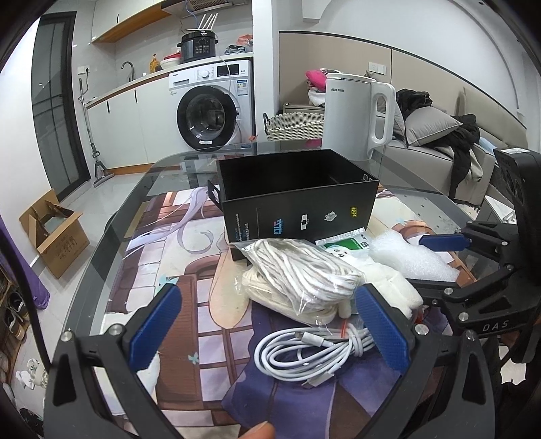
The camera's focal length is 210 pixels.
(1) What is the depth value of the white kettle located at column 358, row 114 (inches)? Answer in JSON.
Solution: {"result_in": 16.3}
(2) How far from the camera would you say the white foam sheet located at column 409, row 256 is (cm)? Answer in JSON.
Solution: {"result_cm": 14.7}
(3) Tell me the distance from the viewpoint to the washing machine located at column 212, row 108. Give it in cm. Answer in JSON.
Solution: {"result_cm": 129.5}
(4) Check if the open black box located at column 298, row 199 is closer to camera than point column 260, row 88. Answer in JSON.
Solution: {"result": true}
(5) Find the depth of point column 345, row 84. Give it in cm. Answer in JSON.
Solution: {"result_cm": 37.8}
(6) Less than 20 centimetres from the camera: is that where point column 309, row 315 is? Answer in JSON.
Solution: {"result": true}
